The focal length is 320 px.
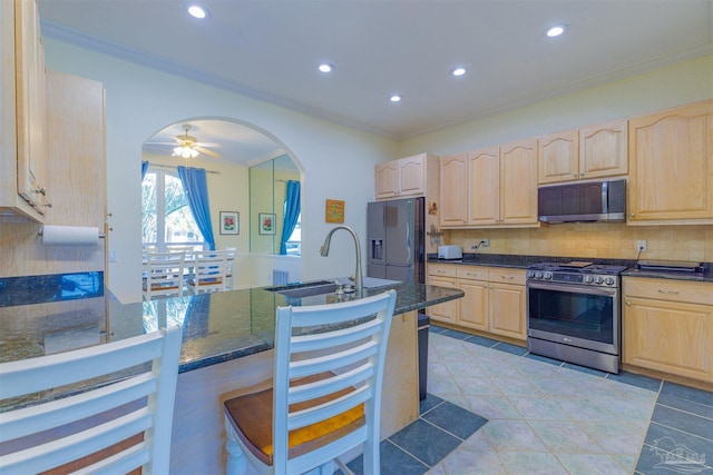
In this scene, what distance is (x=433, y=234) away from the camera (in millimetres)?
4320

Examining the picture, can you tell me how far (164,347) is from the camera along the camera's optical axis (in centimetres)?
64

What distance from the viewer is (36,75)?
135cm

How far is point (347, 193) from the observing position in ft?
14.8

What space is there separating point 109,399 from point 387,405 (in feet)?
5.31

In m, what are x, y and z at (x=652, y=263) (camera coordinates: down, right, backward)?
(0.23, 2.67, -2.87)

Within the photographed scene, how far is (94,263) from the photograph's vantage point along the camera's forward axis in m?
2.08

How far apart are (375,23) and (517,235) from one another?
114 inches

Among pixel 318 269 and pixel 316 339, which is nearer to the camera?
pixel 316 339

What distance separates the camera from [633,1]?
7.18 feet

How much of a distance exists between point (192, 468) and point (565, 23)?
3.54m

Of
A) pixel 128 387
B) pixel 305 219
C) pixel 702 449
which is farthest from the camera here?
pixel 305 219

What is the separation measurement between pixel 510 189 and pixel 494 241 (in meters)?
0.79

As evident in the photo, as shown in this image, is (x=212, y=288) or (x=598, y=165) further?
(x=212, y=288)

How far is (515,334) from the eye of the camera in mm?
3455

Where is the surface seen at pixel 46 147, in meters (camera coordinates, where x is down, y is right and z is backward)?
(-0.52, -1.77, -1.82)

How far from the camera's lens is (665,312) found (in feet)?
8.45

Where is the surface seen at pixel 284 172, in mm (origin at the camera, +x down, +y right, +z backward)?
(-1239, -1378, -6109)

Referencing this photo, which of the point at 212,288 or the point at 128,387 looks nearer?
the point at 128,387

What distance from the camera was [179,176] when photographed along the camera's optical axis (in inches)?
244

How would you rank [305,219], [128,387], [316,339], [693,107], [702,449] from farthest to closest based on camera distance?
[305,219], [693,107], [702,449], [316,339], [128,387]

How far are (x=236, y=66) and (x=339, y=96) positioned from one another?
115 centimetres

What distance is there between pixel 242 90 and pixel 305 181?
47.9 inches
